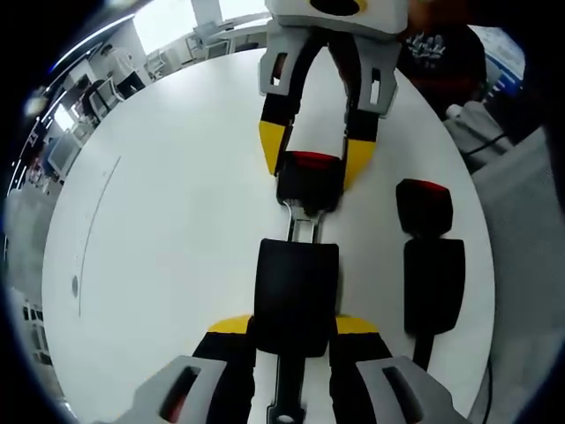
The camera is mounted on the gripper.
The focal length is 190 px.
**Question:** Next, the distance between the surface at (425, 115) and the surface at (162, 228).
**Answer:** About 16.0 inches, straight-line.

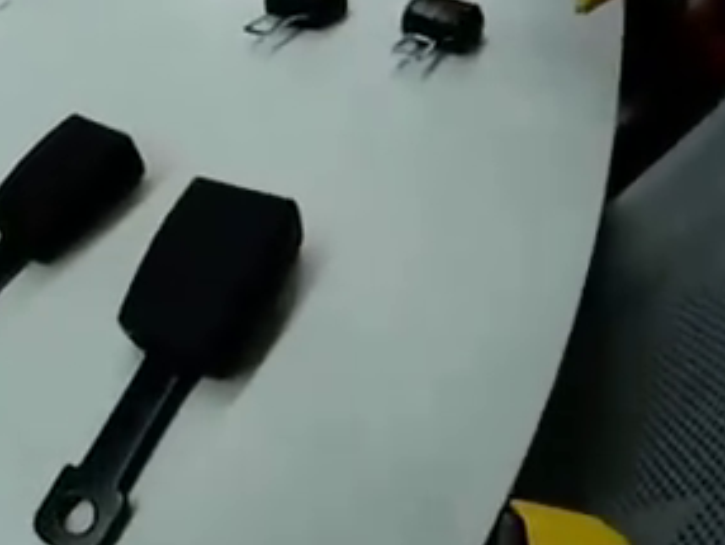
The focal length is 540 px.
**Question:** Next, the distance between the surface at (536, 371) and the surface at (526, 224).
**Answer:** About 3.0 inches, straight-line.

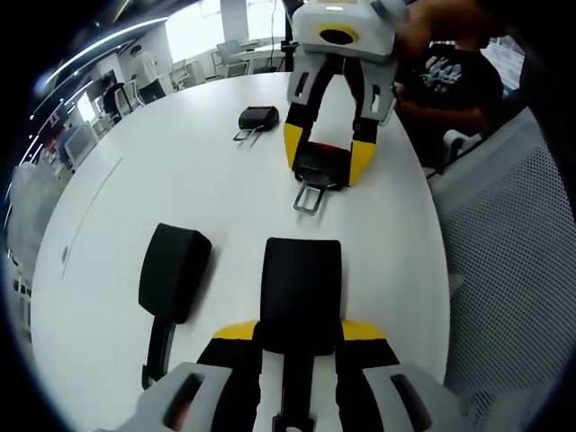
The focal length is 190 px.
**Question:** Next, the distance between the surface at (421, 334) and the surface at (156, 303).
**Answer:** About 8.2 inches, straight-line.

